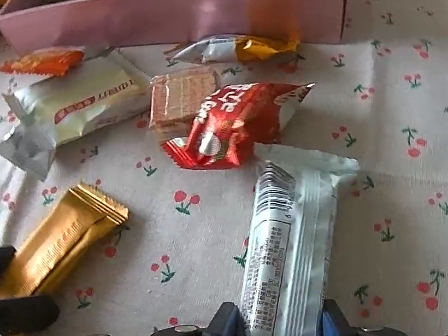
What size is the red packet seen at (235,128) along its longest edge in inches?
Roughly 2.7 inches.

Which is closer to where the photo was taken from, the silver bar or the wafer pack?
The silver bar is closer.

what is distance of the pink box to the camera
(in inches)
8.9 inches.

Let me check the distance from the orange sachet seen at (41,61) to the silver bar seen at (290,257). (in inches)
My estimate is 7.5 inches.

